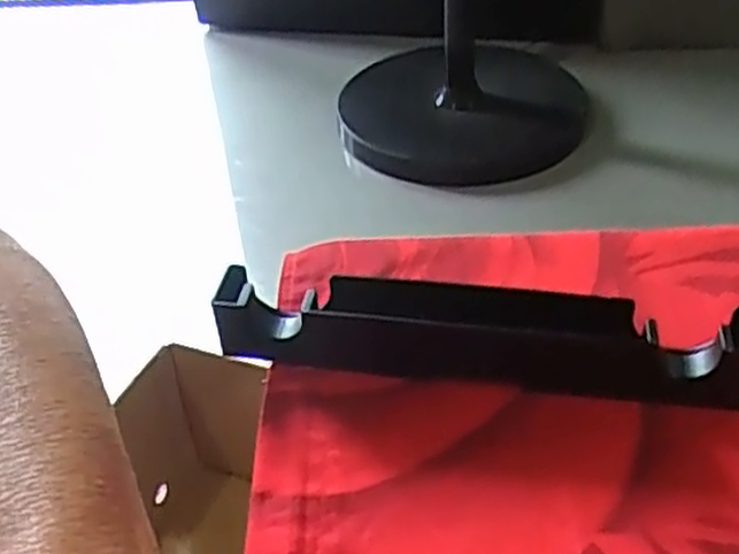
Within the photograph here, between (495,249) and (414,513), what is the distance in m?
0.14

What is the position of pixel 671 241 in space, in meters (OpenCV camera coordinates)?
(0.133, -0.015, 0.381)

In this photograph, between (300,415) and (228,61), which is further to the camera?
(228,61)

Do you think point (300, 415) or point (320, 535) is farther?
point (300, 415)

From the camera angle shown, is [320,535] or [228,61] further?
[228,61]

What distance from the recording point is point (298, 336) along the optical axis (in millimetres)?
329

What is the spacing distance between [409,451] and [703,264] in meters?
0.16

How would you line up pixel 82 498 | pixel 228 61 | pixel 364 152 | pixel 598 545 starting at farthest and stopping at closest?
pixel 228 61 > pixel 364 152 > pixel 598 545 > pixel 82 498

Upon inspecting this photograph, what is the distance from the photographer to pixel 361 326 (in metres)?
0.32

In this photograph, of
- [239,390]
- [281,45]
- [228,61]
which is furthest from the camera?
[228,61]

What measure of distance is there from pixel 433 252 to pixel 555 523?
5.71 inches

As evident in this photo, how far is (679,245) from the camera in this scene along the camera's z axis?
379mm

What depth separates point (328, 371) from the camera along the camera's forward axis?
0.33m

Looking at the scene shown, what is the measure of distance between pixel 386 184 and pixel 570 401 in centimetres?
101.0

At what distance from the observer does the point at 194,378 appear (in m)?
0.81

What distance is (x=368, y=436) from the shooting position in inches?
12.30

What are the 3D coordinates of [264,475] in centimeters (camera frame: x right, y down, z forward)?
(-3.6, 6.9, 29.7)

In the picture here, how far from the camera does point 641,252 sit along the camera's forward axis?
379 millimetres

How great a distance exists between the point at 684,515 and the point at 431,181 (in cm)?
107.0

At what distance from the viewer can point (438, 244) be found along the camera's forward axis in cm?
39.1

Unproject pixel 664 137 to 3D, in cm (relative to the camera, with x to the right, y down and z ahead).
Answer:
(47.5, -22.5, 139.4)

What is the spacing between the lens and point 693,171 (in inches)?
53.28
